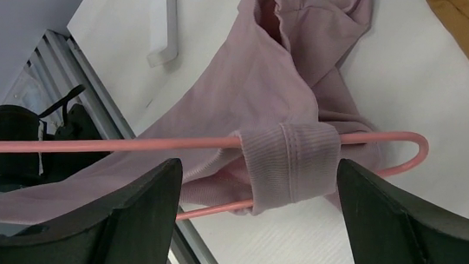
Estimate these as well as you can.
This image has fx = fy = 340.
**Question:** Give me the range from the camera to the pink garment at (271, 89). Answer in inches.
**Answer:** I'd estimate 11.3 inches.

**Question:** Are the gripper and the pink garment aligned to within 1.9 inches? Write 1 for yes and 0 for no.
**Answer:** 0

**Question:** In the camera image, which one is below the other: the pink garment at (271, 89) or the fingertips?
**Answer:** In the camera image, the fingertips are below the pink garment at (271, 89).

